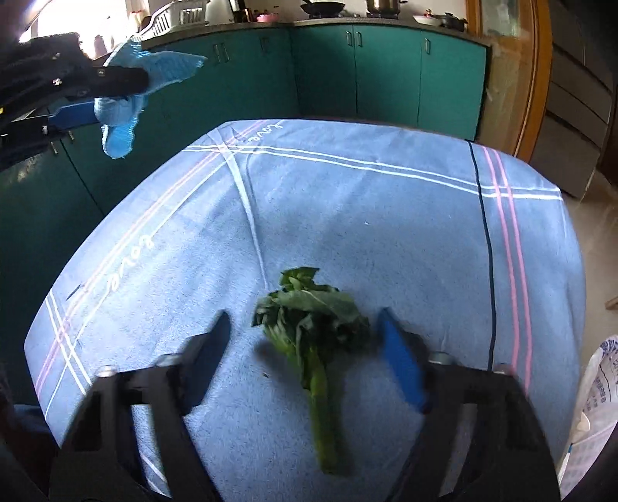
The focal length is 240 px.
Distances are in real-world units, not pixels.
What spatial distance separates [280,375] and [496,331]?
132mm

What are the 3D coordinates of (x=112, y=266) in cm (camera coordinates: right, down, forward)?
(-19.3, 1.6, 17.8)

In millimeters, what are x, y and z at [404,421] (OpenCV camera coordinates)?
(49, 84, 87)

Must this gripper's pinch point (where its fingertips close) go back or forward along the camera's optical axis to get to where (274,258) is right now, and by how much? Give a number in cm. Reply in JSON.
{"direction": "forward", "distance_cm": 3.6}

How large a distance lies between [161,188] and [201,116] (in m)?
0.742

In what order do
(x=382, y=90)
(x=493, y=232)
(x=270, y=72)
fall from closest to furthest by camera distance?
1. (x=493, y=232)
2. (x=270, y=72)
3. (x=382, y=90)

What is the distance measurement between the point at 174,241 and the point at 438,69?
163.7 cm

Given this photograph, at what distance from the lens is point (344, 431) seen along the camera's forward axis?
8.9cm

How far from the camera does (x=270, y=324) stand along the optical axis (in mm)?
115

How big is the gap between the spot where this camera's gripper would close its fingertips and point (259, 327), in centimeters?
2.9

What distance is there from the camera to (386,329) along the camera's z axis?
10.5 cm

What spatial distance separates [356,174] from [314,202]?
0.059 m

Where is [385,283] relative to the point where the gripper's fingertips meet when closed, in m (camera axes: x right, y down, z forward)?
(0.048, -0.016, 0.011)

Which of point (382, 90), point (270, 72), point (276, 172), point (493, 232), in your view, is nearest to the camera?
point (493, 232)

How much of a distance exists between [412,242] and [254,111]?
124.1cm

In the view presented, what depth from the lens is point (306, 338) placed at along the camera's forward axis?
105 millimetres

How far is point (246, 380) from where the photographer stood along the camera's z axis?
0.364ft

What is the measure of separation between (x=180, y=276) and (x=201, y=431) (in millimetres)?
113

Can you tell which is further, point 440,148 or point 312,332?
point 440,148

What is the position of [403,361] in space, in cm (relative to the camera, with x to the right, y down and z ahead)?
(3.8, 4.3, 8.0)

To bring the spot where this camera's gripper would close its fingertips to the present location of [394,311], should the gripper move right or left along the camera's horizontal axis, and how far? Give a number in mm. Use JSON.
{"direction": "right", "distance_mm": 50}

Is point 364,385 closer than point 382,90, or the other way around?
point 364,385

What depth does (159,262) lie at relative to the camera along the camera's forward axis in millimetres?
175

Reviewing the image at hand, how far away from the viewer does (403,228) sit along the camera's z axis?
0.169 meters

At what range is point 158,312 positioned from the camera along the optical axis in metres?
0.143

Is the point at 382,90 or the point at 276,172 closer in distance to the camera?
the point at 276,172

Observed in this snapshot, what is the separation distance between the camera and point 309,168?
0.771 ft
